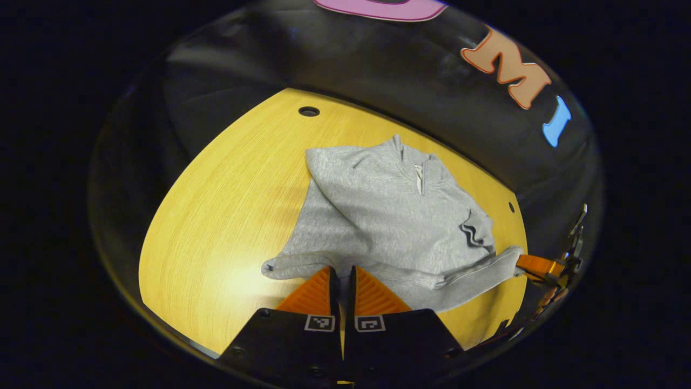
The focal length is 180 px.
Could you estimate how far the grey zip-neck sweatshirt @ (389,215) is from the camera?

24.7 cm or so.

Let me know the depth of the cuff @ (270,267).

Maybe 18.3 cm.

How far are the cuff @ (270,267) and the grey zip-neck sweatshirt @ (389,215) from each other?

About 18.4 cm, straight-line.

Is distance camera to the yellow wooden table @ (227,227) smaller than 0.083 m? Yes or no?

no

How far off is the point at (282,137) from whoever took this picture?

Roughly 31.5 cm from the viewpoint.

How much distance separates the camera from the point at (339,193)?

Approximately 24.5 cm.

